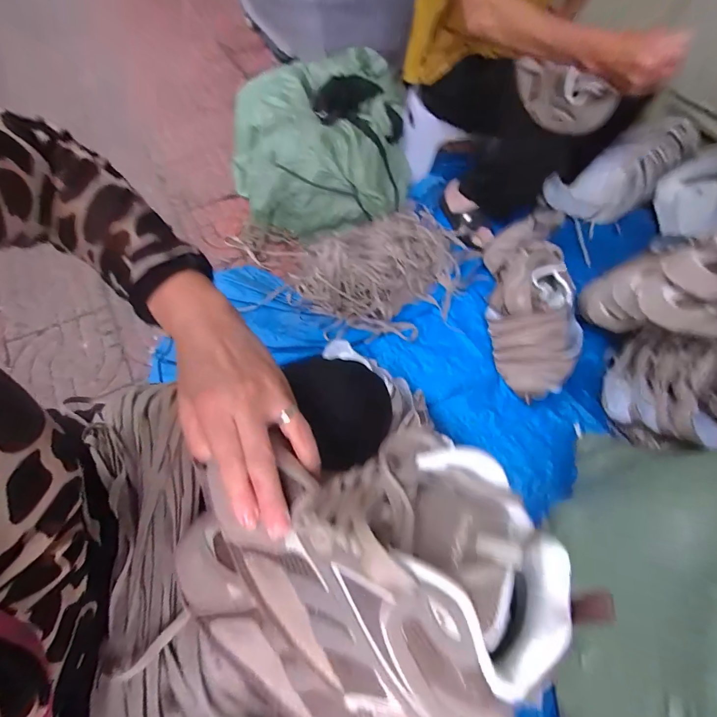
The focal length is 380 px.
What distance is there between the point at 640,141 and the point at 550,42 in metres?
0.712

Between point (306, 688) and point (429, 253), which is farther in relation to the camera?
point (429, 253)

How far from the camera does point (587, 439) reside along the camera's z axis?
701mm

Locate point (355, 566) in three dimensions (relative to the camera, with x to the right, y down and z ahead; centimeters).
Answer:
(-0.2, 11.6, 21.4)

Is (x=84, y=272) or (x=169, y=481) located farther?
(x=84, y=272)

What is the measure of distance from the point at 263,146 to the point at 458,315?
26.92 inches

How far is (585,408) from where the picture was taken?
83.7 cm

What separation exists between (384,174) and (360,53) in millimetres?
400

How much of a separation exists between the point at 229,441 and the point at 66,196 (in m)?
0.226

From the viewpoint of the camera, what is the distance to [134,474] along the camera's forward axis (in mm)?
344

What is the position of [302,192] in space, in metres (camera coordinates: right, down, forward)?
(-0.149, -0.441, 1.018)

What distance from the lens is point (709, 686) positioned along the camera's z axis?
35.4 centimetres

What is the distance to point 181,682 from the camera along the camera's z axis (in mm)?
272

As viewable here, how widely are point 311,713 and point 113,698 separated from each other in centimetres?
15.3

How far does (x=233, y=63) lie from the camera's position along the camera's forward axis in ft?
6.009

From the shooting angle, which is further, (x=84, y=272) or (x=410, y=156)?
(x=410, y=156)

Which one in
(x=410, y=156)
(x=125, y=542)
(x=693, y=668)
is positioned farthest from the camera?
(x=410, y=156)

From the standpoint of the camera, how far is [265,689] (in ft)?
0.784

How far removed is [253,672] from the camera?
24.2 centimetres

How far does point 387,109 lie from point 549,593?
1.276 m

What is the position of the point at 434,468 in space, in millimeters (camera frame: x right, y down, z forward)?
(51, 74, 258)

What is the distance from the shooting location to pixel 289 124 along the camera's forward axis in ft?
3.280

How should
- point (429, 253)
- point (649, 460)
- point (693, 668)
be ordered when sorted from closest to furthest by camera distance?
point (693, 668) → point (649, 460) → point (429, 253)
